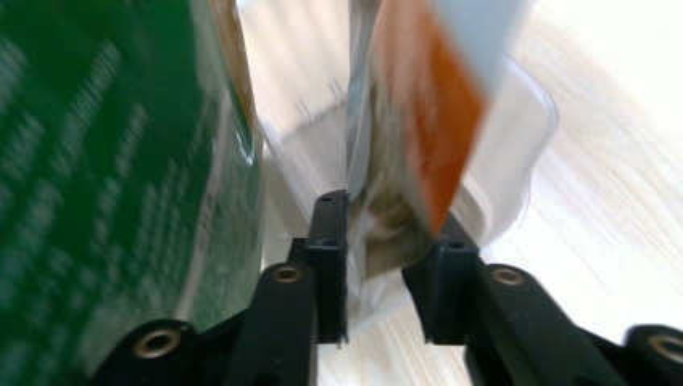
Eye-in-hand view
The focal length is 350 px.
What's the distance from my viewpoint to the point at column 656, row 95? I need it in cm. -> It's about 19.6 cm away.
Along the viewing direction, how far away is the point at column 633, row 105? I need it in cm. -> Looks like 19.7 cm.
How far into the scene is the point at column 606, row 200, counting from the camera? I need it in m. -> It's roughly 0.183 m from the lens.
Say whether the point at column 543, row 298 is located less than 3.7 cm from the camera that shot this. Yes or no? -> no
